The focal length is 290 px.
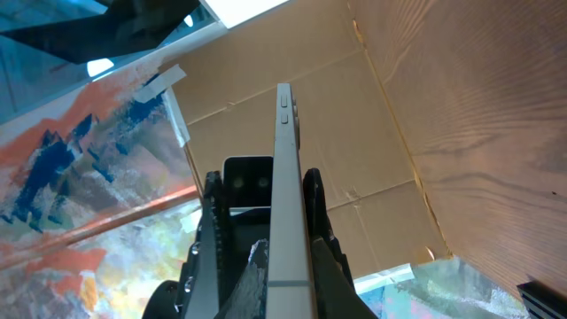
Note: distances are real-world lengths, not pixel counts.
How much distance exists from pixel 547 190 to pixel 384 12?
15.97 inches

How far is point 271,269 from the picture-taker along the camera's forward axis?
7.0cm

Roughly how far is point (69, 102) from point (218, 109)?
0.554 meters

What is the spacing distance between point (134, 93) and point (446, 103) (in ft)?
2.869

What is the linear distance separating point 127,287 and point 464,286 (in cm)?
101.6

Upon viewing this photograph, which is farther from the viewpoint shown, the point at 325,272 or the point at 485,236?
the point at 485,236

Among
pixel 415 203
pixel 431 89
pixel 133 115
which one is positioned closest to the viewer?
pixel 431 89

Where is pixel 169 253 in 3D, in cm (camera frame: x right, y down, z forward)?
(-35.1, 30.3, 90.5)

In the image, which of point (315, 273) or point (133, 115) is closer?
point (315, 273)

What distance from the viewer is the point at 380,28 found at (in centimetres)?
60.5

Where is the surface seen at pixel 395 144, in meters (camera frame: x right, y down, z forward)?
(0.307, -0.035, 0.765)

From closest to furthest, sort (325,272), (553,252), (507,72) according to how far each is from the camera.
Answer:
(325,272), (507,72), (553,252)

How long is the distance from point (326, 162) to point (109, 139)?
707 mm

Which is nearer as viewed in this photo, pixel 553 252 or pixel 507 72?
pixel 507 72

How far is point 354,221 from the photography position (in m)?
0.790

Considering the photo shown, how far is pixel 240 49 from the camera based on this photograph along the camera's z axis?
0.835 meters

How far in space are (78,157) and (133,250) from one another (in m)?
0.368

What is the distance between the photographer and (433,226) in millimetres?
755

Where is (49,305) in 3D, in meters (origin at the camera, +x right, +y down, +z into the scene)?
(-0.805, 0.512, 0.990)

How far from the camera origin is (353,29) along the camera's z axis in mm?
779

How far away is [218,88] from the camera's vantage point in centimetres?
84.8

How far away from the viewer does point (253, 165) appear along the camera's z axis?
0.218 metres

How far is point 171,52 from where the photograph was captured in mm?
882
